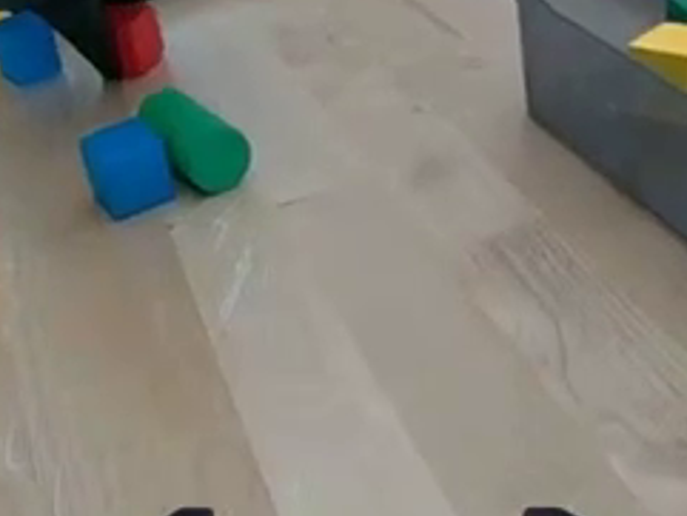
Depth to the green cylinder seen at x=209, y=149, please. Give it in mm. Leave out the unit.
401

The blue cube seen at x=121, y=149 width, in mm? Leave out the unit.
35

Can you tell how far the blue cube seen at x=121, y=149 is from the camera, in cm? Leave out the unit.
39.7

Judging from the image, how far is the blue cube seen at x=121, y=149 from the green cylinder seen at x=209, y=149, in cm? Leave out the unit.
3.8

